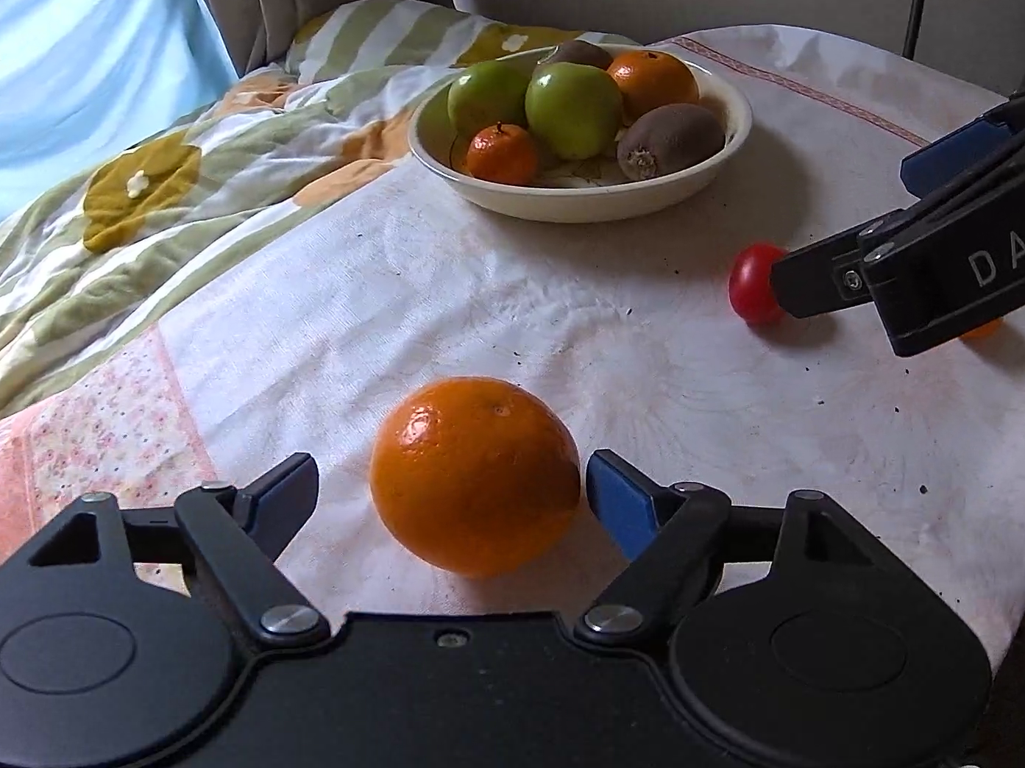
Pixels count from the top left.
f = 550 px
Operator: If the robot picked up the large orange seen at (x=474, y=468) and set it down at the red tomato seen at (x=753, y=299), would the object move farther from the camera or closer to the camera?
Robot: farther
Operator: The red tomato seen at (x=753, y=299) doesn't move. Which direction in the frame, up or down, does the large orange seen at (x=474, y=468) have to travel to reach it?
Robot: up
Operator: Answer right or left: where is the red tomato seen at (x=753, y=299) relative to the large orange seen at (x=474, y=468) in the photo?
Robot: right
Operator: Relative to the red tomato seen at (x=753, y=299), tell me if the bowl seen at (x=593, y=190) is right or left in the image.
Robot: left
